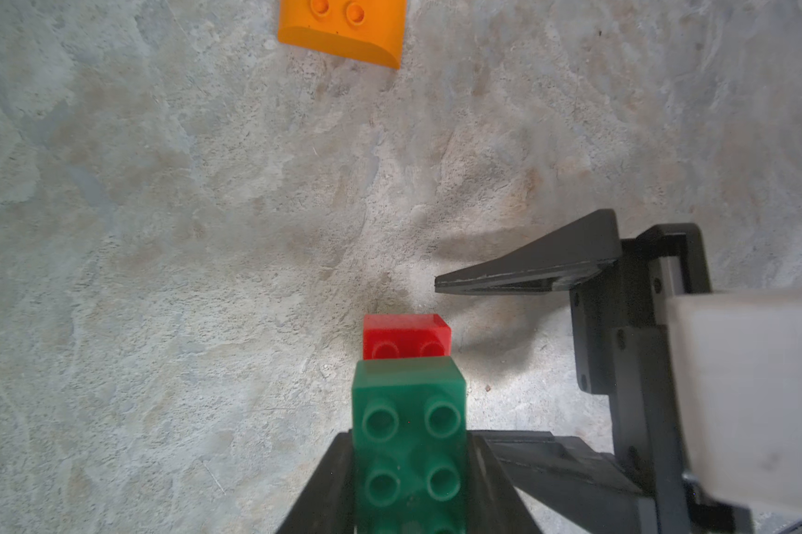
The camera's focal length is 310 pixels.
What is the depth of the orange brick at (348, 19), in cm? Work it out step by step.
Actual size ≈ 5.9 cm
Edge pixels: (279, 14), (405, 24)
Size in the image = √((405 - 279)² + (24 - 14)²) = 126 px
Distance from the camera = focal length · actual size / size in the image = 310 · 5.9 / 126 = 14.5 cm
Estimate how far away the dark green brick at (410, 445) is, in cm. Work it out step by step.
Actual size ≈ 2.9 cm
Edge pixels: (353, 445), (466, 445)
Size in the image = 466 - 353 = 113 px
Distance from the camera = focal length · actual size / size in the image = 310 · 2.9 / 113 = 8.0 cm
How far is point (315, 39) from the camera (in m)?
0.15
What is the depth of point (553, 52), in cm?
17.6
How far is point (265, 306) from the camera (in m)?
0.17
